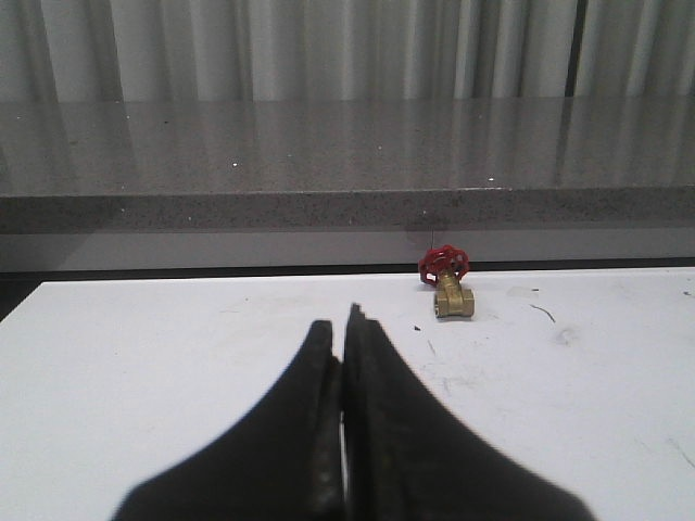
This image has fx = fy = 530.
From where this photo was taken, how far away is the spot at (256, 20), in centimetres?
107.7
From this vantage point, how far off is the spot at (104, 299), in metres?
0.536
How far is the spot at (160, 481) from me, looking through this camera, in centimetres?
6.1
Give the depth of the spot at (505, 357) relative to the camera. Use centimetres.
43.5
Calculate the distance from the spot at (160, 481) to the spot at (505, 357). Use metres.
0.409
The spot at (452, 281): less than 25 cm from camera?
no
